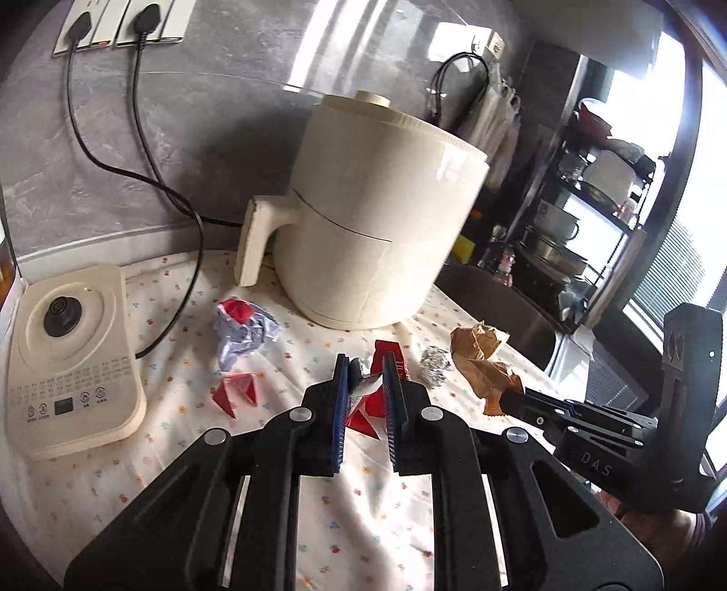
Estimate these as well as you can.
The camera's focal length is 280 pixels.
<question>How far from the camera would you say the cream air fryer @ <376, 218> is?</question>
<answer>~256 mm</answer>
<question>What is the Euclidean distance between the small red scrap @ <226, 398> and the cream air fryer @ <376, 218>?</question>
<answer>~220 mm</answer>
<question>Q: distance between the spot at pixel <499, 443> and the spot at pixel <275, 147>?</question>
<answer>~425 mm</answer>
